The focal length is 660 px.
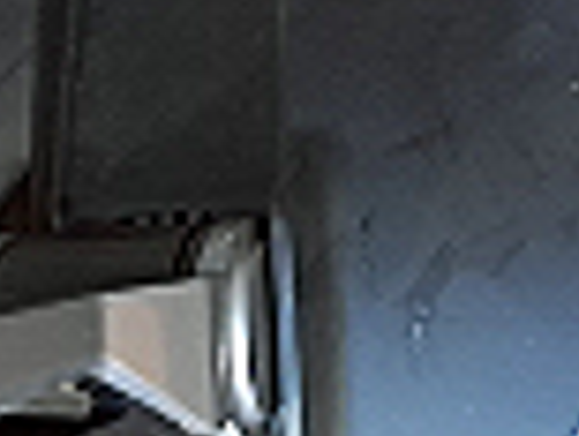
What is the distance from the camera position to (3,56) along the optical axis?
1.569ft

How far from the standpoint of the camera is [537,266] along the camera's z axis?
0.375m

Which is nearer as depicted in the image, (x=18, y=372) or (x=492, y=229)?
(x=18, y=372)

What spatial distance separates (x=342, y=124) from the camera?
409mm

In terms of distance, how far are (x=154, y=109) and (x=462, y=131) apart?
21.8 centimetres

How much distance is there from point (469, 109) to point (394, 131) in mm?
44

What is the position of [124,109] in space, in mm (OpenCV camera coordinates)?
(-124, -82, 482)

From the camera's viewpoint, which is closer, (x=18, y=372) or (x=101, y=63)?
(x=18, y=372)

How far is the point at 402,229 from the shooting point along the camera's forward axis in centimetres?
39.3

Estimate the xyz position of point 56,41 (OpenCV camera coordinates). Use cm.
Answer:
(-18.0, -13.7, 49.0)

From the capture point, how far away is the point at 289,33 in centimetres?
42.5

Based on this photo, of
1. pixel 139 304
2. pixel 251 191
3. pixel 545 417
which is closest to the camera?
pixel 139 304

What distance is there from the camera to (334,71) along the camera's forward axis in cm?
41.5

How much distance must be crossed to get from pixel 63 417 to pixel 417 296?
0.209 meters

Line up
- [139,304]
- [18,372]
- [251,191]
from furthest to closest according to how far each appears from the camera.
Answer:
[251,191] → [139,304] → [18,372]

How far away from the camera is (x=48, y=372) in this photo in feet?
0.691

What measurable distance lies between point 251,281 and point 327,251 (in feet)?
0.232

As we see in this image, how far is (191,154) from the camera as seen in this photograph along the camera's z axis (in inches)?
18.16

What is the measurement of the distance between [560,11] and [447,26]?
60 millimetres

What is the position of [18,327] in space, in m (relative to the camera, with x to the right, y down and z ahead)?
(-0.084, 0.034, 0.197)

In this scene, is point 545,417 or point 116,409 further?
point 545,417

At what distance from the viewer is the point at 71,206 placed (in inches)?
18.69

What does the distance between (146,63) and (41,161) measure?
0.107 meters
